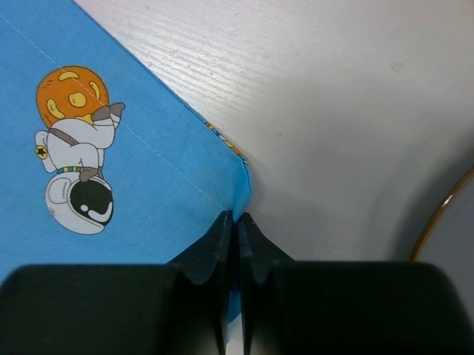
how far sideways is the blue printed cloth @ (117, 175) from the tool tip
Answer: 5.9 cm left
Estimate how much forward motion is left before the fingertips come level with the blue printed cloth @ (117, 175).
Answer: about 1.4 cm
